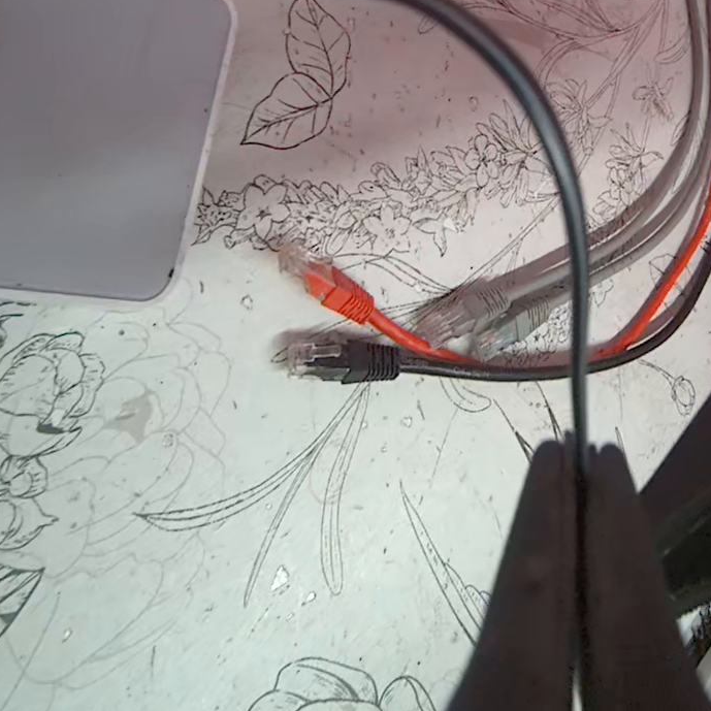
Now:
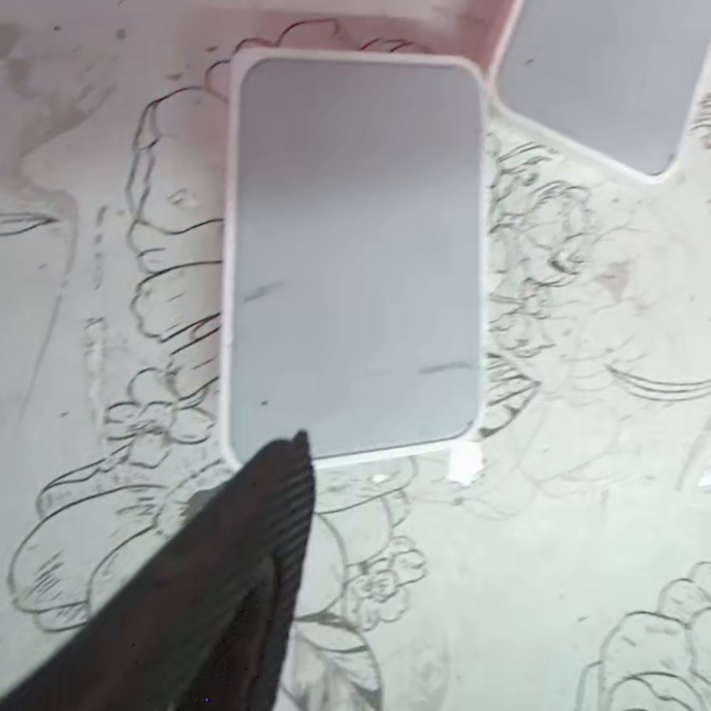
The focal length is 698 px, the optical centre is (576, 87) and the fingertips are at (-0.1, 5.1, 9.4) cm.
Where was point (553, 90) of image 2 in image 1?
out of view
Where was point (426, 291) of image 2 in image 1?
out of view
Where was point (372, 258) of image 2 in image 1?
out of view
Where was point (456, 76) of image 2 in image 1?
out of view
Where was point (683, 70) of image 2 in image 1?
[174, 180]
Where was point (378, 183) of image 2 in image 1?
out of view
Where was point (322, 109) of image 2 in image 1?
out of view
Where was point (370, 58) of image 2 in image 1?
out of view
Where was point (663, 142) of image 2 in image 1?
[157, 261]
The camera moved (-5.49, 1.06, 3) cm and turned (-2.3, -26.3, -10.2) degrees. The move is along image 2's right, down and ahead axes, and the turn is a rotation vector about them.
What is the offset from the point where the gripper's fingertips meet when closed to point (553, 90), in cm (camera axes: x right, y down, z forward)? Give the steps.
Same point in image 1: out of view, so can't triangulate
Depth by eye ≈ 21.4 cm
Right of the camera = (x − centre x) × depth / focal length = (553 − 576) × 21.4 / 698 = -0.7 cm
Down from the camera = (y − centre y) × depth / focal length = (90 − 87) × 21.4 / 698 = 0.1 cm
From the fingertips = (right, down, depth) − fingertips = (-0.7, 0.1, 21.4) − (-0.1, 5.1, 9.4) = (-0.6, -5.0, 12.0) cm
Would the fingertips close on that exact spot? no
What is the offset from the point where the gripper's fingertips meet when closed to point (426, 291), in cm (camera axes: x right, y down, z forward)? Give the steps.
Same point in image 1: out of view, so can't triangulate
Depth by eye ≈ 19.6 cm
Right of the camera ≈ -4.2 cm
Down from the camera ≈ 5.4 cm
From the fingertips = (right, down, depth) − fingertips = (-4.2, 5.4, 19.6) − (-0.1, 5.1, 9.4) = (-4.1, 0.3, 10.2) cm
Would the fingertips close on that exact spot? no
